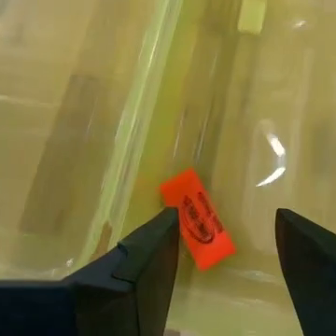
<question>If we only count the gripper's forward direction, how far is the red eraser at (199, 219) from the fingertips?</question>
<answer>4.2 cm.</answer>
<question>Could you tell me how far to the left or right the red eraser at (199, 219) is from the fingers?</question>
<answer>1.4 cm left.</answer>
